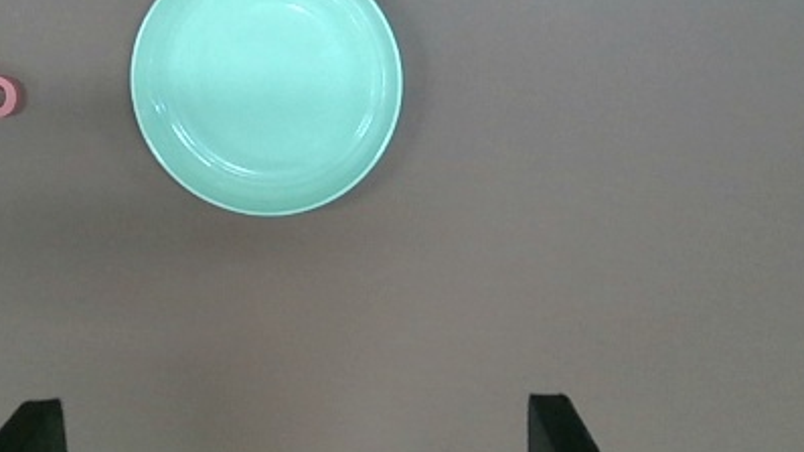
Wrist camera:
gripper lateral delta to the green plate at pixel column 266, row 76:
4.8 cm left.
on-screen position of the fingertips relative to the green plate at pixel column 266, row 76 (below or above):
Below.
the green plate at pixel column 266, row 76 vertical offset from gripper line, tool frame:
4.6 cm up.
